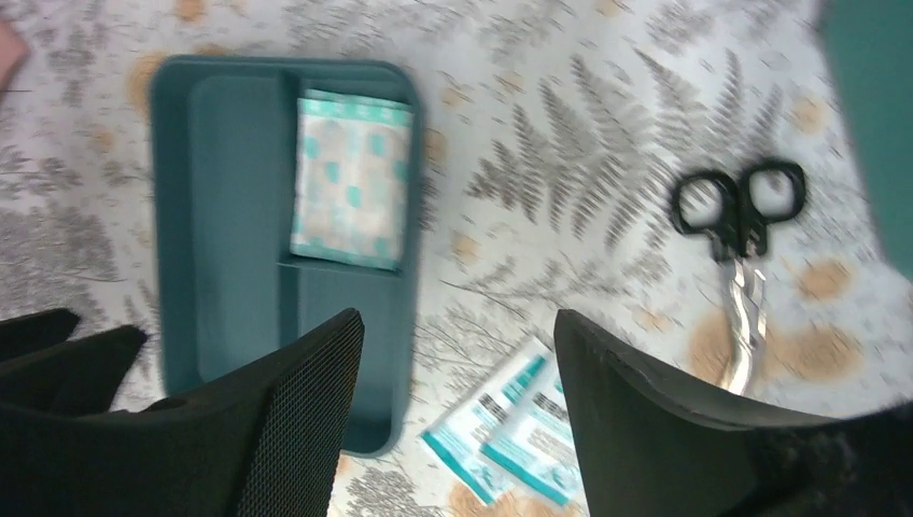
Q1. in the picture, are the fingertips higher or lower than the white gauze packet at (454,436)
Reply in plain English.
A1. The fingertips are higher in the picture.

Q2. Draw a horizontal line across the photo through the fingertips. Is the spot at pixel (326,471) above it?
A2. No.

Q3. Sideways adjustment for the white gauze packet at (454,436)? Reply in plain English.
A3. Measured left/right from the fingertips, the white gauze packet at (454,436) sits 0.3 centimeters left.

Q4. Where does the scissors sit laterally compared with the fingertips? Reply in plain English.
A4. The side offset from the fingertips to the scissors works out to 13.7 centimeters right.

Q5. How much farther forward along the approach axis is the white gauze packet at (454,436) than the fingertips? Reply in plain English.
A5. For the fingertips to be even with the white gauze packet at (454,436), the arm must advance 1.8 centimeters.

